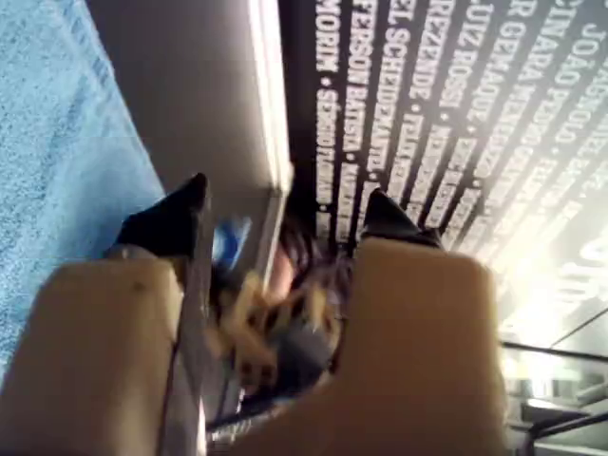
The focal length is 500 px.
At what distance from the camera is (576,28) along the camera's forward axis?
0.567 m

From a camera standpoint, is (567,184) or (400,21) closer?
(400,21)

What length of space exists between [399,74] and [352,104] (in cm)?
8.9

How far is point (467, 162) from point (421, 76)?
21.1cm

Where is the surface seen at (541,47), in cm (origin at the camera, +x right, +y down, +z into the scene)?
(31.0, -22.9, 59.8)

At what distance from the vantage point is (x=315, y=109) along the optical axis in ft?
2.511

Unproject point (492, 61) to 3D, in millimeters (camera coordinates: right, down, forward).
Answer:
(263, -221, 628)

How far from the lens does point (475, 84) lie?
666mm

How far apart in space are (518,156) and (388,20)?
1.090 ft

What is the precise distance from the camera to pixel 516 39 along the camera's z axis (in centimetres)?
59.4

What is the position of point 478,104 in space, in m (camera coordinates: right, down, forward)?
(0.272, -0.184, 0.699)

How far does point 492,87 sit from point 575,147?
185 mm

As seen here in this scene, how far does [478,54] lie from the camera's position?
62.4 cm

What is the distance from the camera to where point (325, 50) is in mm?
660

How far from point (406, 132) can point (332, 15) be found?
24.0 cm

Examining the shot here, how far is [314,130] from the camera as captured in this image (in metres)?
0.811

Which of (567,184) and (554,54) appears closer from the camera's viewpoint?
(554,54)

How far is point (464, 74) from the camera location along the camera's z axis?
656mm

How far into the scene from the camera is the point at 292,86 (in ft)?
2.388

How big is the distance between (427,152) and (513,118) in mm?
143
